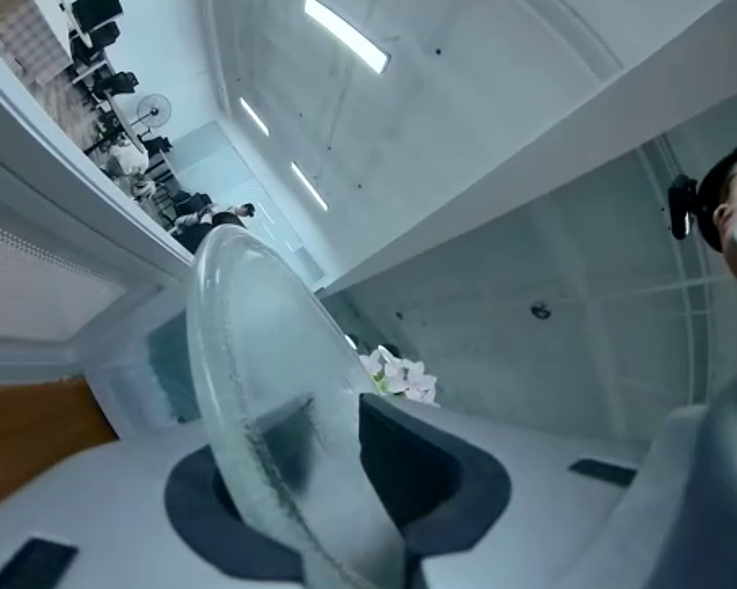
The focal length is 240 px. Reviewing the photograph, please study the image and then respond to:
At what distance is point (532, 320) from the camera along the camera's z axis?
2.43 metres

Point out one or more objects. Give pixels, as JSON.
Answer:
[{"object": "plate", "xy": [269, 395]}]

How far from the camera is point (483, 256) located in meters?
2.46

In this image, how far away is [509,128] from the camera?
170.1 cm

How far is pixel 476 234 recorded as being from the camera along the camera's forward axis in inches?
92.88

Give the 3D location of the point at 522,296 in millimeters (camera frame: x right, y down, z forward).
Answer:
(1562, 32, 2364)

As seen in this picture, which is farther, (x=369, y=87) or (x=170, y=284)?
(x=369, y=87)

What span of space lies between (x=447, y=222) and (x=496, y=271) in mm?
1288

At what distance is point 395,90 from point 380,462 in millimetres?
3054

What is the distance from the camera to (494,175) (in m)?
1.03

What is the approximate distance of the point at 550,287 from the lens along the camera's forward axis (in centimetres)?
207.0

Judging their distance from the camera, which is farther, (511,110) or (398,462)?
(511,110)

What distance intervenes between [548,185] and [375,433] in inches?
46.56

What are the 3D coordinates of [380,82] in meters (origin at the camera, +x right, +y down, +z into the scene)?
(0.213, -2.301, 2.179)

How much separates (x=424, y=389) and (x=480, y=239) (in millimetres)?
2348

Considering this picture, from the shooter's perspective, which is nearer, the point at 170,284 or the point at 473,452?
the point at 473,452

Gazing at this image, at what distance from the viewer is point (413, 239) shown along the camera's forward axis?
1.85 metres

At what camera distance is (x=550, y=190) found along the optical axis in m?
0.88
